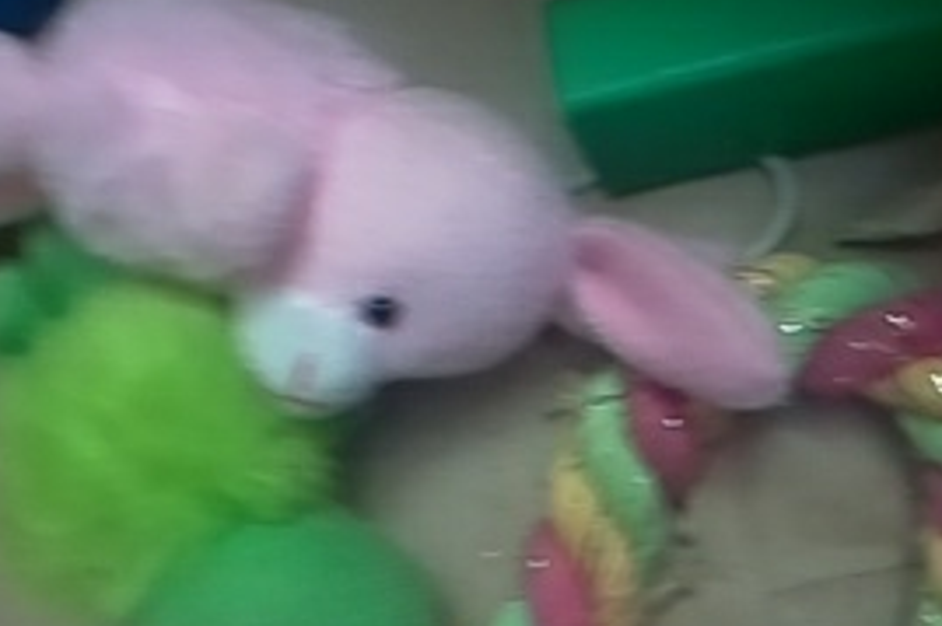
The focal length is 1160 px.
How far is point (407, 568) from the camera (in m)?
0.14
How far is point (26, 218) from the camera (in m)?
0.14
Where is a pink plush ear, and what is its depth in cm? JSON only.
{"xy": [646, 299], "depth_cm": 12.8}
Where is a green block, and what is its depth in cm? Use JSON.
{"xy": [880, 29], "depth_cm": 12.2}
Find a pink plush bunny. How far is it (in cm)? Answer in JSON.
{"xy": [211, 134], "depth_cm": 11.5}
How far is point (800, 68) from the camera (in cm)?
12.5
